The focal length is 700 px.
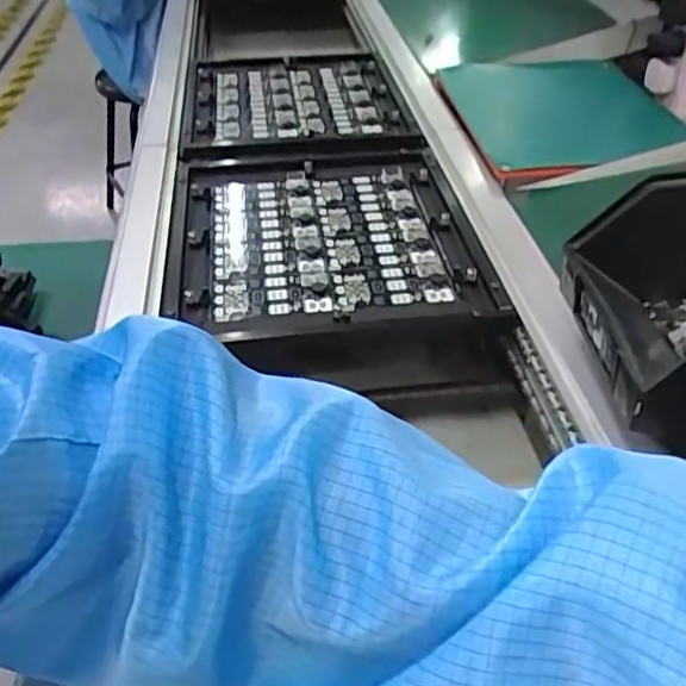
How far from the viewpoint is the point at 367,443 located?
0.26 meters

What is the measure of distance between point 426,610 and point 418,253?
44.1 centimetres

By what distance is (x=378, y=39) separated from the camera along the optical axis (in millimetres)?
1129

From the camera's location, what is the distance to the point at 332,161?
78.0 cm

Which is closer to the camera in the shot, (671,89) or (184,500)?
(184,500)

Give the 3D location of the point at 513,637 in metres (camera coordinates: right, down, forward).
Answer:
(0.051, 0.089, 0.211)

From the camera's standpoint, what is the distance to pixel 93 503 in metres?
0.23

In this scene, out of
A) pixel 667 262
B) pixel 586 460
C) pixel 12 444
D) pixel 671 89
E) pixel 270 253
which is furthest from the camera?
pixel 671 89

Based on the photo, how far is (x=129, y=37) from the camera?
5.516ft

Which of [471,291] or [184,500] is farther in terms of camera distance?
[471,291]

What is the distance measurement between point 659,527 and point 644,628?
0.03 metres

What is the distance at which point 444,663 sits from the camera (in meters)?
0.22

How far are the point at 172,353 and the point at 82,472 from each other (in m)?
0.06

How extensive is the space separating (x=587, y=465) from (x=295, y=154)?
2.004 ft

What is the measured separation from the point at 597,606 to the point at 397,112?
2.505 ft

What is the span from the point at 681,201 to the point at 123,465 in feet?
1.38

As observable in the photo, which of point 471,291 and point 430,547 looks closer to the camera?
point 430,547

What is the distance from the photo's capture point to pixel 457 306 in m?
0.57

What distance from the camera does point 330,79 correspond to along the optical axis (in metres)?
1.00

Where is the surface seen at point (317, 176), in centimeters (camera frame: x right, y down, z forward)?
(-2.8, -18.0, 76.0)

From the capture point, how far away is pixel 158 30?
1.64m

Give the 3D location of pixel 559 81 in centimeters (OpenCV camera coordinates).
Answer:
(28.4, -34.4, 92.0)

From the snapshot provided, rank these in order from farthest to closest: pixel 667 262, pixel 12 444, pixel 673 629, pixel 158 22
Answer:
pixel 158 22 → pixel 667 262 → pixel 12 444 → pixel 673 629
